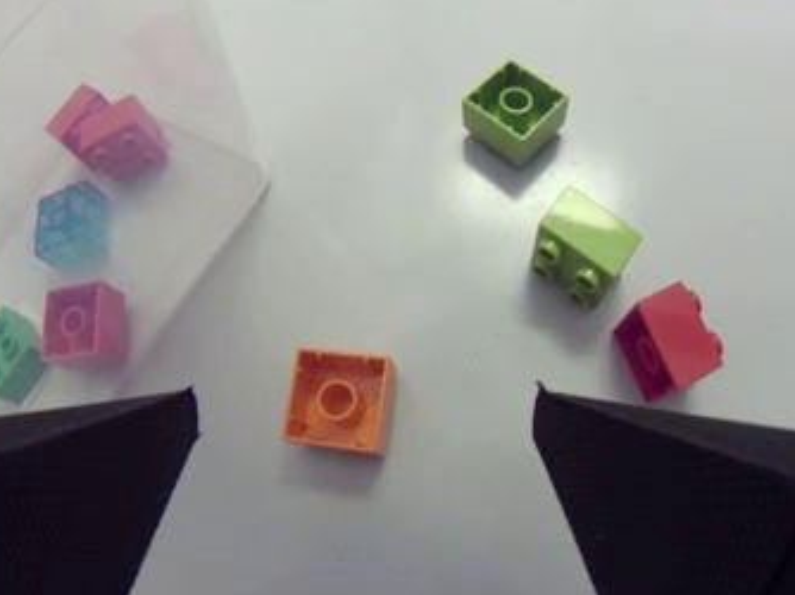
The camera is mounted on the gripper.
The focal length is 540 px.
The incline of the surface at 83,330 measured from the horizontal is 86 degrees.
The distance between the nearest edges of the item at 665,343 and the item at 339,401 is 3 inches.
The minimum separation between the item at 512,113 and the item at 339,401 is 4 inches.
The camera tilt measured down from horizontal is 69 degrees.
